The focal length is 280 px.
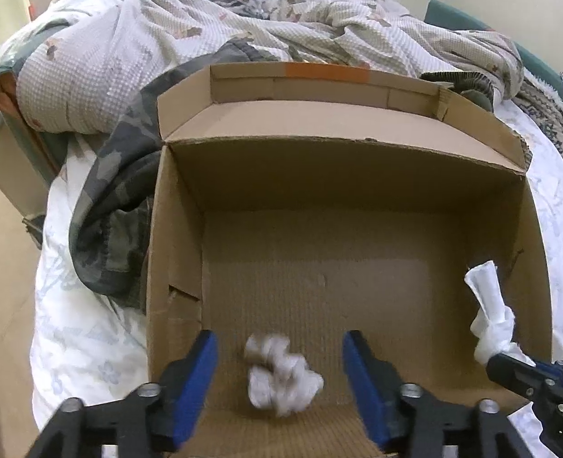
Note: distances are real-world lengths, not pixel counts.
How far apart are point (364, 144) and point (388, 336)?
162 mm

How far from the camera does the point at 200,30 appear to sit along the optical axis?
1.249 feet

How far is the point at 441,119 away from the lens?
300 mm

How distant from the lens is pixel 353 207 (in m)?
0.258

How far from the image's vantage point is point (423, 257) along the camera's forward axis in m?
0.250

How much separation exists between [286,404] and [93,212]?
0.749 ft

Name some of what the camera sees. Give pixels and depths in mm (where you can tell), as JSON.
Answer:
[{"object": "crumpled white lace cloth ball", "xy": [281, 380]}, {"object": "crumpled checked quilt", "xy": [110, 65], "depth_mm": 291}, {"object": "dark camouflage-pattern garment", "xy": [115, 207], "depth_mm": 232}, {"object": "large open brown cardboard box", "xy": [374, 179], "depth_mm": 204}]

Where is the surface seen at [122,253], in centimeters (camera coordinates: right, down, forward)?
(-13.8, 1.8, 21.5)

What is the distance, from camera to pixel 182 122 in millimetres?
195

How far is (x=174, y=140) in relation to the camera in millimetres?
156

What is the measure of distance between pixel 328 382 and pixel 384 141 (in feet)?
0.614

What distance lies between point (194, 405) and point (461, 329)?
258mm

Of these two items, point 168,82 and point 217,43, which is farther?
point 217,43

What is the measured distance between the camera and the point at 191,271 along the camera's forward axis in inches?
8.01

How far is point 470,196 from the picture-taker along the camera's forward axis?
8.61 inches

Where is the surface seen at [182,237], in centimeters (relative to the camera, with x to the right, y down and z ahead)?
(-6.8, 0.5, 18.6)

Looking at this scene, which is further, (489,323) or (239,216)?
(239,216)

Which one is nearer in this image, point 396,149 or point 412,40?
point 396,149
